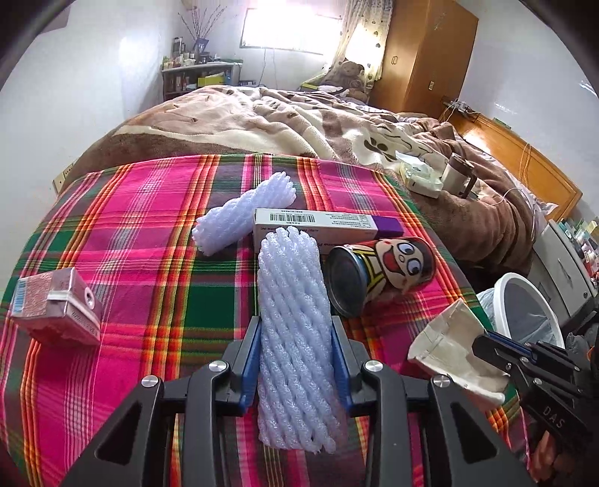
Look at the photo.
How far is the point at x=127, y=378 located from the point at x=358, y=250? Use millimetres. ~177 millimetres
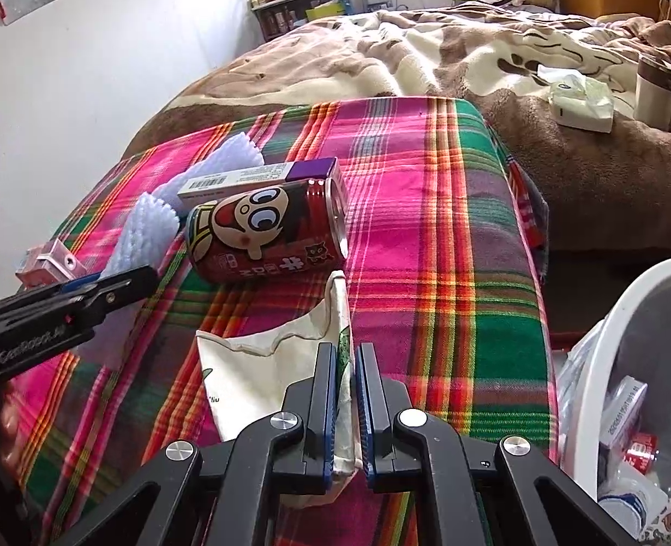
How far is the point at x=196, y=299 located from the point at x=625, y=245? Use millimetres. ~535 millimetres
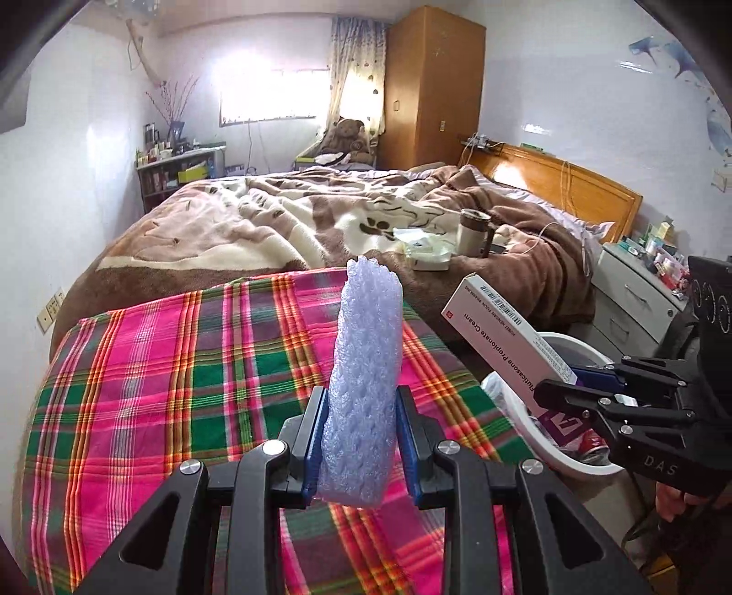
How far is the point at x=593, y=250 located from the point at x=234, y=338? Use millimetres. ~1112 millimetres
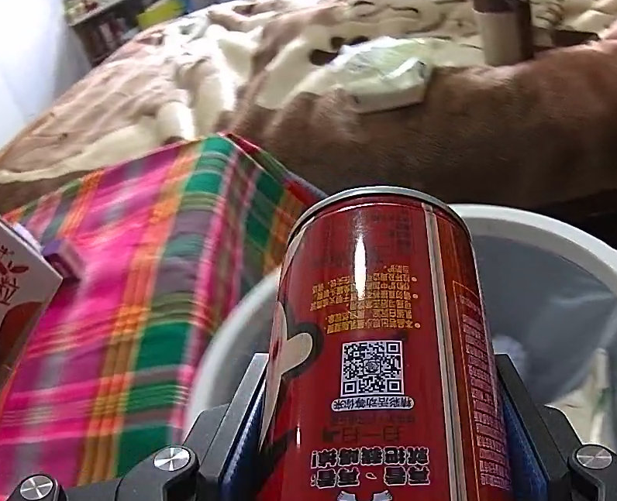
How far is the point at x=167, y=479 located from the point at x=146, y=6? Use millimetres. ~2666 millimetres
